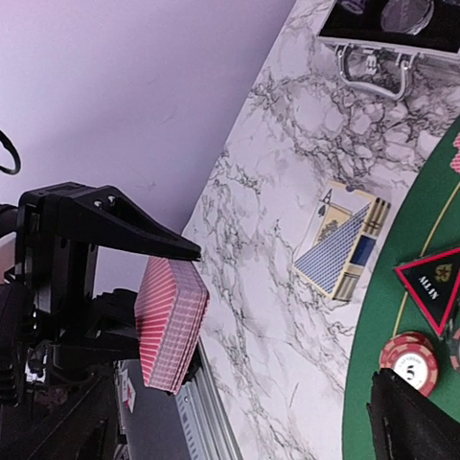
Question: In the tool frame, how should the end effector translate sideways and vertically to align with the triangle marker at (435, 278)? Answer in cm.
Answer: right by 12.7 and down by 2.5

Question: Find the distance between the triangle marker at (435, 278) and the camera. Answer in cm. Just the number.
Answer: 18.9

